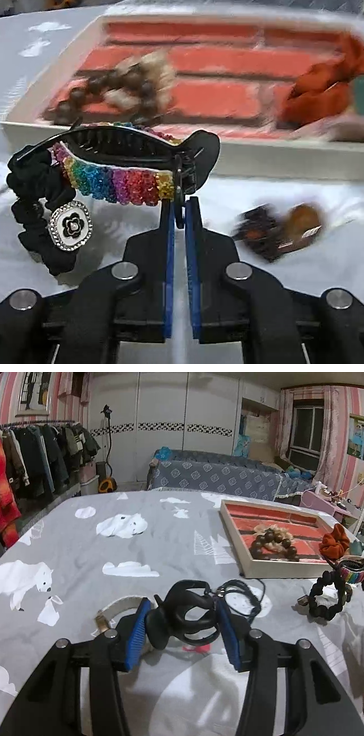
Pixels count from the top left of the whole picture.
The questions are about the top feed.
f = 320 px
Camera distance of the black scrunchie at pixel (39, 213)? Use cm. Estimated at 14.5 centimeters.
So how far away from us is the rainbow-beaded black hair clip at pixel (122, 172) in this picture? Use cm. That's 12.8 centimeters.
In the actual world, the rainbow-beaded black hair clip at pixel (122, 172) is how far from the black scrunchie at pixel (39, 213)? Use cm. 5.2 centimeters or so.
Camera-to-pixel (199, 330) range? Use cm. Its depth is about 7.0 centimeters.
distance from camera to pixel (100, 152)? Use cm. It's 13.4 centimeters away.
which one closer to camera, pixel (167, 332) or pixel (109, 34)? pixel (167, 332)
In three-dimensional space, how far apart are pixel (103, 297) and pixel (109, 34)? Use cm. About 39.7 centimeters.
